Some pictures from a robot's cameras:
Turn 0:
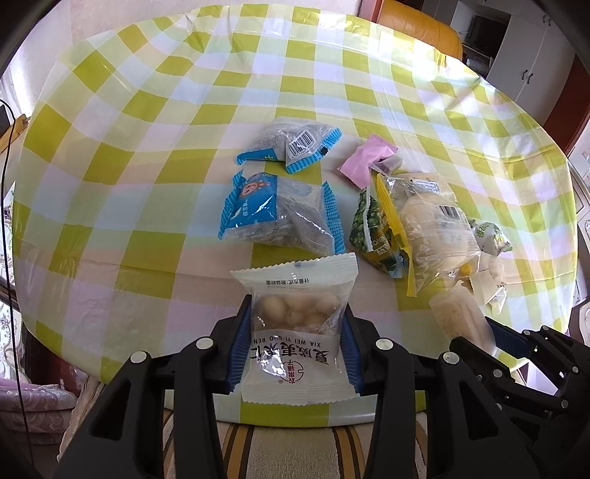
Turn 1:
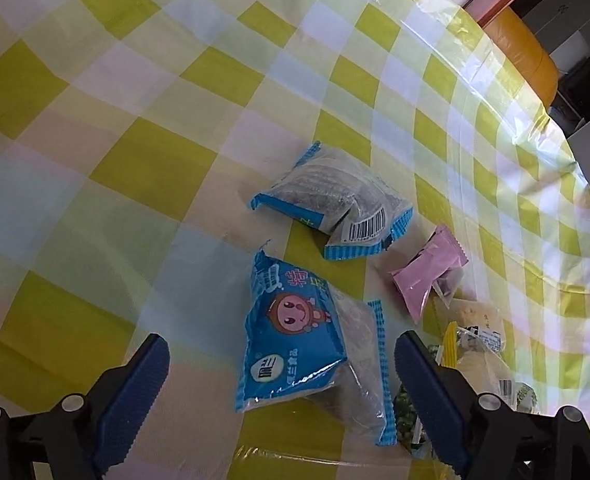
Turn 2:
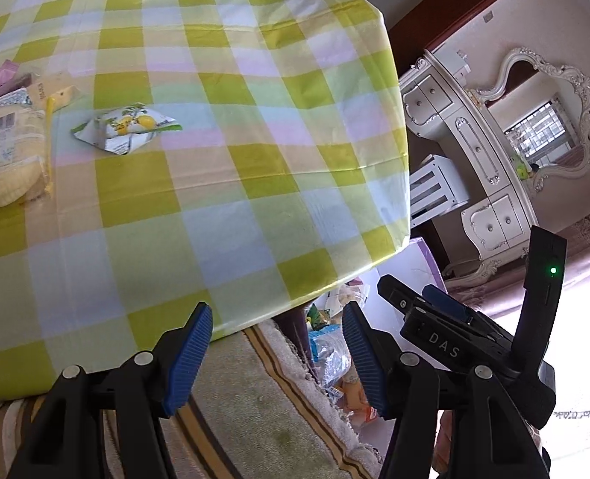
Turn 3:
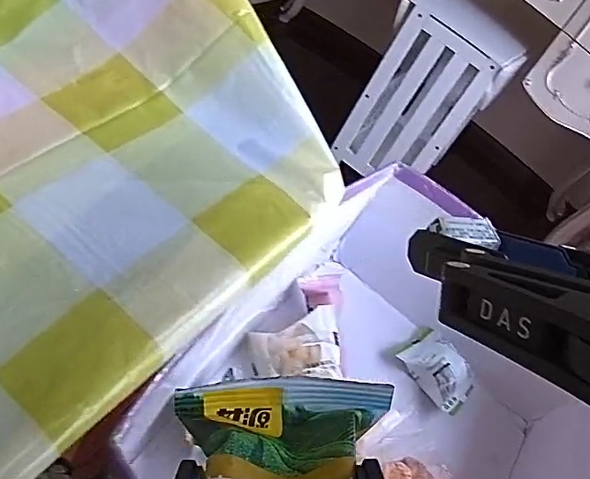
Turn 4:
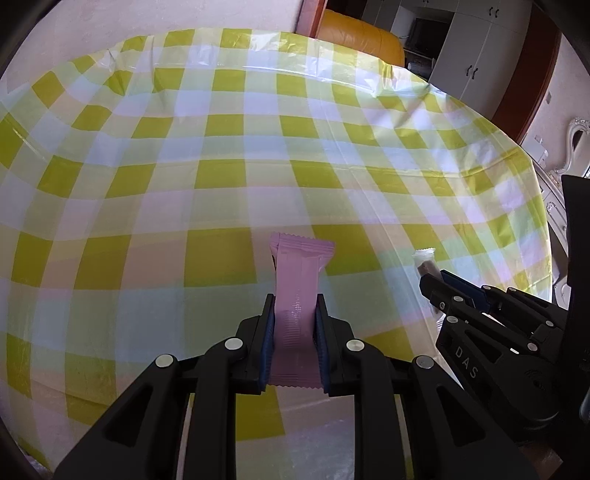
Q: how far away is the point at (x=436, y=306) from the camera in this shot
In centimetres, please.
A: 13.2
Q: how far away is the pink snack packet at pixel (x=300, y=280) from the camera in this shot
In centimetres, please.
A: 11.5
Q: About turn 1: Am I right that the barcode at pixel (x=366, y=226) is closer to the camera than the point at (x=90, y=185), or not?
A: No.
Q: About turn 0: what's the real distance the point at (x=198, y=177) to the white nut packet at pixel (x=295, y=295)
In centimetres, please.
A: 16.0
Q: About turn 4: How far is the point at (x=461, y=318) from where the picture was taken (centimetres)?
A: 10.0
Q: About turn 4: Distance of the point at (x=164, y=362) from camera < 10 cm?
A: Yes.
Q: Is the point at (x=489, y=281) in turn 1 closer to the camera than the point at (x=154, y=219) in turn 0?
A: No.
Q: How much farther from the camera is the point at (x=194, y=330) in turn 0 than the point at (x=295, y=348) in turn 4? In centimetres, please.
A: 3.3
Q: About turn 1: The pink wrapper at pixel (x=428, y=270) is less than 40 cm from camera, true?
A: Yes.
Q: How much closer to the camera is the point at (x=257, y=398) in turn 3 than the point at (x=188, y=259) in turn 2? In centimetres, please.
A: 4.0
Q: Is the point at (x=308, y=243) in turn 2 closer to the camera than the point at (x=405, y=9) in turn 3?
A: Yes.
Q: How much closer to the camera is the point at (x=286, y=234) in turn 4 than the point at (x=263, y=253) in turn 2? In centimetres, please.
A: 5.8
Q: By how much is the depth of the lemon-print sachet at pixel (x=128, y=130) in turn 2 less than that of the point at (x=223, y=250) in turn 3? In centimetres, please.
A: 10.5
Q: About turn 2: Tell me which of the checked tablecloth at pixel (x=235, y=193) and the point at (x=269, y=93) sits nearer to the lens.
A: checked tablecloth at pixel (x=235, y=193)
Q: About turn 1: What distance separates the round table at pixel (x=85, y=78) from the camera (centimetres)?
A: 15.4
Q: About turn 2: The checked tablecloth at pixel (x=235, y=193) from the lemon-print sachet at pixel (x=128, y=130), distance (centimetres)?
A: 9.5
